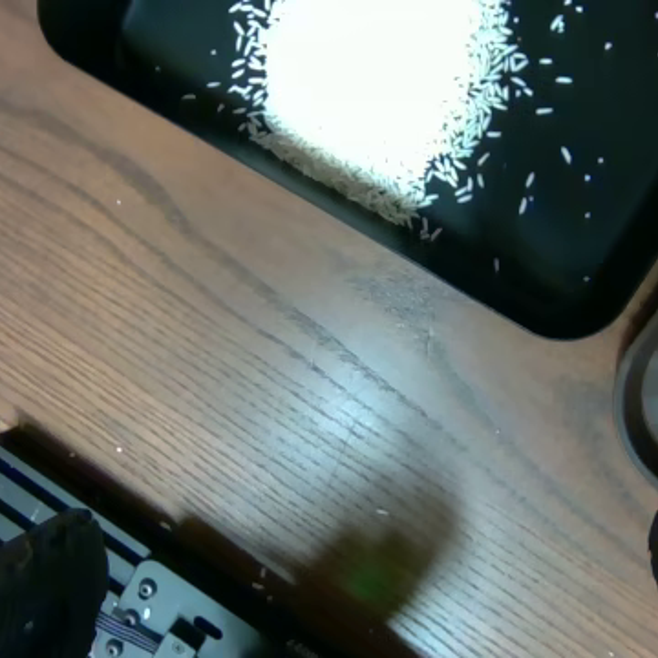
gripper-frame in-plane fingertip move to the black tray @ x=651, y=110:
right: 0.11 m, up: 0.05 m
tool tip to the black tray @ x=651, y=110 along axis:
0.18 m
